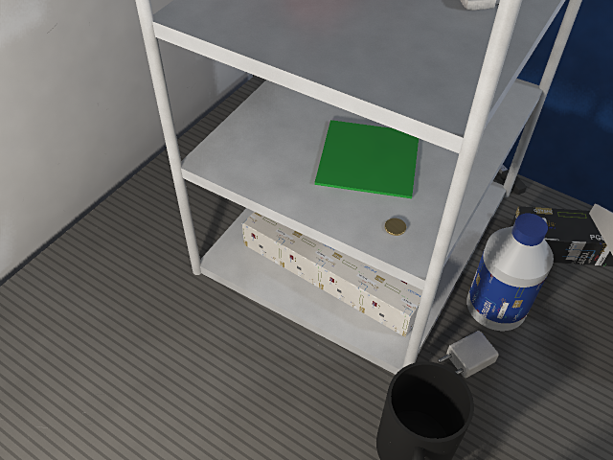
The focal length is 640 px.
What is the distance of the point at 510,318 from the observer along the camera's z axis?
0.664m

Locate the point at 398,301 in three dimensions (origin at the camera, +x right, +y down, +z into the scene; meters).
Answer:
(0.093, 0.072, 0.642)

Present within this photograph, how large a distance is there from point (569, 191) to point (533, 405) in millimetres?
721

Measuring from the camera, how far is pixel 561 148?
1.187 meters

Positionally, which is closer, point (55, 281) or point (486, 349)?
point (486, 349)

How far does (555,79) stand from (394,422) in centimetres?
80.6

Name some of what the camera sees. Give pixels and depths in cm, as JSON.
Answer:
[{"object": "tile", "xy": [368, 159], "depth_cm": 60.5}, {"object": "box", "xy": [335, 273], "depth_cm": 66.4}, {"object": "coin", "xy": [395, 226], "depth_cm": 55.2}, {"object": "bottle", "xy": [510, 274], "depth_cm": 61.2}]

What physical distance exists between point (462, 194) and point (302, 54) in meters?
0.151

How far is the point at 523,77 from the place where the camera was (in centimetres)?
113.7

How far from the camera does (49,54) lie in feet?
2.210

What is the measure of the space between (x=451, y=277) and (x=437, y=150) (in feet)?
0.537

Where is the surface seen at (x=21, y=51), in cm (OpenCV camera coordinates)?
(-28.9, -18.1, 64.3)

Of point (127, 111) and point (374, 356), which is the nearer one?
point (374, 356)

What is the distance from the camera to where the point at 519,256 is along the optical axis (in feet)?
1.988

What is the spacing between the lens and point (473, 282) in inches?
26.75

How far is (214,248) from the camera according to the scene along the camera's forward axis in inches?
28.87

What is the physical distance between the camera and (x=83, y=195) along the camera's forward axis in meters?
0.817

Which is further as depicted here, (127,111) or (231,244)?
(127,111)
